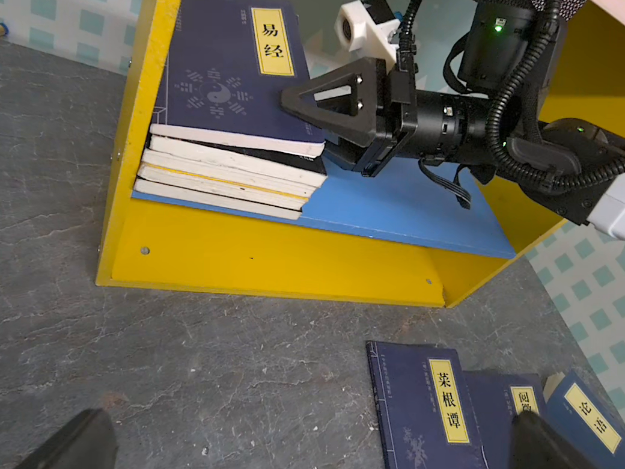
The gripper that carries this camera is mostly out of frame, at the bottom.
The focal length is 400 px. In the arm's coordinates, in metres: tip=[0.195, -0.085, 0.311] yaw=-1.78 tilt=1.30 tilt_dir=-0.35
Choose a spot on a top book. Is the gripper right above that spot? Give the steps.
Top book: at (223, 68)
Going straight down, the gripper lands: below the image
Gap right in the image ≈ -0.033 m
Gap up in the image ≈ 0.287 m
Image right, in the arm's axes = (cos(yaw), sin(yaw)) = (cos(-1.78), sin(-1.78)) = (-0.208, -0.978)
Image up, in the arm's axes = (-sin(yaw), cos(yaw)) = (0.978, -0.208)
Move = gap right × image right + gap up × image up = -0.033 × (-0.208, -0.978) + 0.287 × (0.978, -0.208) = (0.288, -0.027) m
Target = tip + move = (0.195, -0.085) + (0.288, -0.027) = (0.483, -0.112) m
Distance to move = √(0.288² + (-0.027)²) = 0.289 m
Lined up (within 0.02 m)? 0.289 ≥ 0.02, so no
